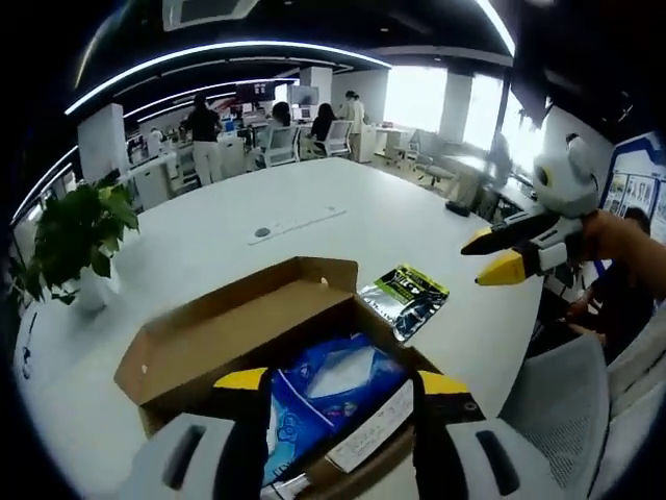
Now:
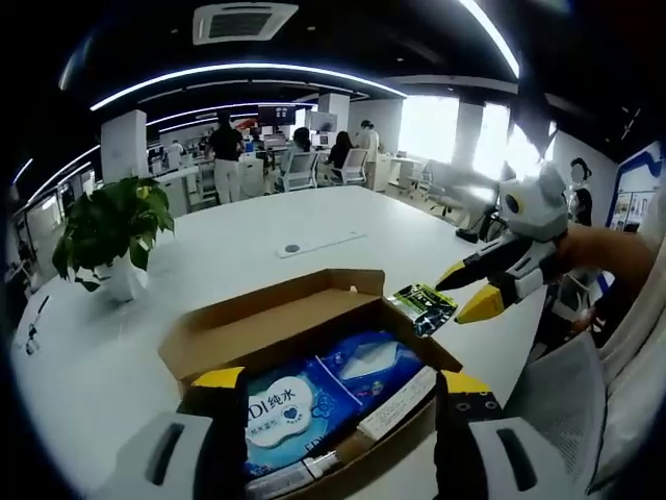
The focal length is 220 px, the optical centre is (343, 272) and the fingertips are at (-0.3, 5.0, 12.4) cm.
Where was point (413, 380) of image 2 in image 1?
[391, 401]
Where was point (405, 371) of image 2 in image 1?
[382, 388]
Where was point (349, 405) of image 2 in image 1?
[318, 427]
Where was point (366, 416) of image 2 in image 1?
[337, 443]
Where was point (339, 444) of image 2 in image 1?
[310, 466]
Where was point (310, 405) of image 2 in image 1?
[275, 426]
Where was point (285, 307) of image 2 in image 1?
[252, 306]
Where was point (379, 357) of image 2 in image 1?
[353, 365]
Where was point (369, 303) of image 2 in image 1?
[341, 303]
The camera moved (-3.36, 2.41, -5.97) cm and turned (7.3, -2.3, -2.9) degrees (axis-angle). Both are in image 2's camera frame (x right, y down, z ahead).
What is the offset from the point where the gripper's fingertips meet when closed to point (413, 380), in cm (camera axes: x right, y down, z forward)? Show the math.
In image 1: (391, 401)
Lens distortion: large, but it has little effect on this depth
With the camera's turn undone = (391, 401) rotated by (-7.3, 2.3, 2.9) degrees = (397, 446)
Shift in y = 446 - 380 = 66 px
Pixels from centre = 446 - 272 = 174 px
Depth = (focal length * move down - pixels from centre * move ahead) / shift = (220 * 2.41 - 174 * (-5.97)) / 66 = (530.2 - (-1038.78)) / 66 = 1568.98 / 66 = 23.8 cm
Right of the camera ~ 8.7 cm
Down from the camera ~ 13.4 cm
From the fingertips = (right, down, depth) - fingertips = (8.7, 13.4, 23.8) - (-0.3, 5.0, 12.4) = (9.0, 8.4, 11.4) cm
Between the fingers? no
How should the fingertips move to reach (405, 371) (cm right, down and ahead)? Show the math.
In image 1: (382, 388)
Lens distortion: large, but it has little effect on this depth
With the camera's turn undone = (382, 388) rotated by (-7.3, 2.3, 2.9) degrees = (388, 430)
Shift in y = 430 - 371 = 59 px
Pixels from centre = 430 - 272 = 158 px
Depth = (focal length * move down - pixels from centre * move ahead) / shift = (220 * 2.41 - 158 * (-5.97)) / 59 = (530.2 - (-943.26)) / 59 = 1473.46 / 59 = 25.0 cm
Right of the camera ~ 7.8 cm
Down from the camera ~ 12.6 cm
From the fingertips = (right, down, depth) - fingertips = (7.8, 12.6, 25.0) - (-0.3, 5.0, 12.4) = (8.1, 7.6, 12.6) cm
Between the fingers? no
